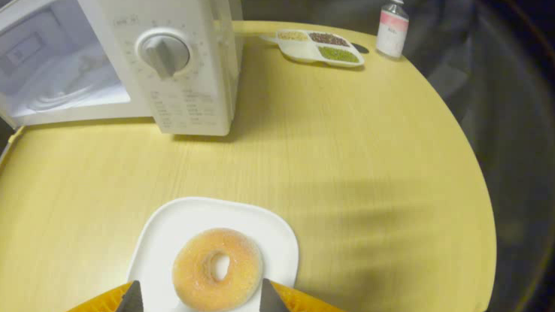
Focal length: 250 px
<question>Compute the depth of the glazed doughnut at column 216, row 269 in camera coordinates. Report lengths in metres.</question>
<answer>The glazed doughnut at column 216, row 269 appears at a camera distance of 0.178 metres.</answer>
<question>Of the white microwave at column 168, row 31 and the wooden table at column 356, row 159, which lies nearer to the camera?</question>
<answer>Comparing the white microwave at column 168, row 31 and the wooden table at column 356, row 159, the smaller distance from the camera belongs to the white microwave.</answer>
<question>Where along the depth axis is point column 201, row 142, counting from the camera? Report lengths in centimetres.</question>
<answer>From where the picture was taken, point column 201, row 142 is about 27.5 centimetres away.</answer>
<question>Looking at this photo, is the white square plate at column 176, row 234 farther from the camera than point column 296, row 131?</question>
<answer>No</answer>
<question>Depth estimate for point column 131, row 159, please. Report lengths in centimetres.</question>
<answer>The z-distance from the camera to point column 131, row 159 is 25.1 centimetres.</answer>
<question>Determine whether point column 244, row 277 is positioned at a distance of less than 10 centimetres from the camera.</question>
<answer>No</answer>
